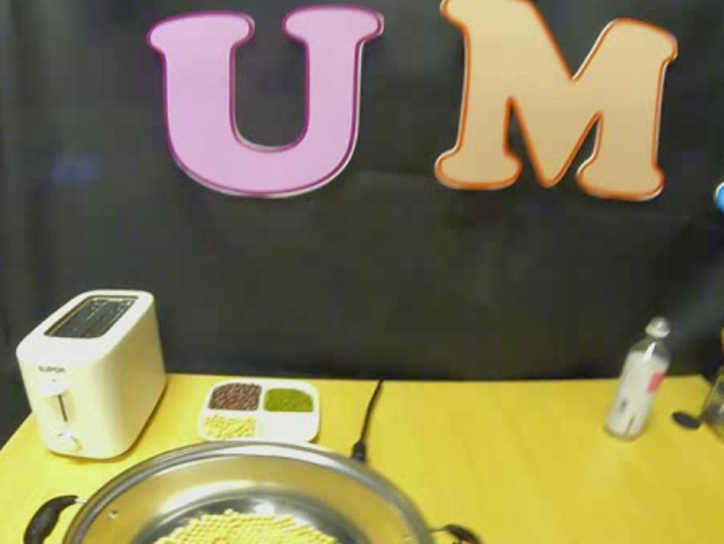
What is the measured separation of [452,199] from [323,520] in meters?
0.475

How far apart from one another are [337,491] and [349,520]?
30mm

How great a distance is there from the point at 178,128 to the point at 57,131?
19.0 cm

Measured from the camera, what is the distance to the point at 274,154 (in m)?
0.650

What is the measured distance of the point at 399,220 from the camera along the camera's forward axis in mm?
685

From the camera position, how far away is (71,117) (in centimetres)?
61.8

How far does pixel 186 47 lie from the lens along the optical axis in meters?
0.591

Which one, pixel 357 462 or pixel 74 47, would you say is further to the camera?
pixel 74 47

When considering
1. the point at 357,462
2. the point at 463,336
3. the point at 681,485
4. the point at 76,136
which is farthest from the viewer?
the point at 463,336

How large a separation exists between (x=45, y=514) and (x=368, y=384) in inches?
19.53

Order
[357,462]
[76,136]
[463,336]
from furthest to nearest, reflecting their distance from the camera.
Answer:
[463,336]
[76,136]
[357,462]

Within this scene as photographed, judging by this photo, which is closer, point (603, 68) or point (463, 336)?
point (603, 68)

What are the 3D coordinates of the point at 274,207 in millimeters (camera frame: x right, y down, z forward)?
(-114, -99, 674)

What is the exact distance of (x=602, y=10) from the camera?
56.6 cm

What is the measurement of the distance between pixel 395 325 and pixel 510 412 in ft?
0.733

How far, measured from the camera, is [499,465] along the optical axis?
58.1 cm

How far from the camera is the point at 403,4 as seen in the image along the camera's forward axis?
22.69 inches

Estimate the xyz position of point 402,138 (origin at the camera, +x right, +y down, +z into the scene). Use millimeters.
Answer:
(53, -196, 642)

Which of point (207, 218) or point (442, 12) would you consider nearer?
point (442, 12)

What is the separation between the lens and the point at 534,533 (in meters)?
0.461

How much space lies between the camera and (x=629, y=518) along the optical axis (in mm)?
473

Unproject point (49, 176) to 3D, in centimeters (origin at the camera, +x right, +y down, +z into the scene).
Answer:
(-45.1, -17.2, 64.6)

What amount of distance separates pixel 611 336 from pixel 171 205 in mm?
710
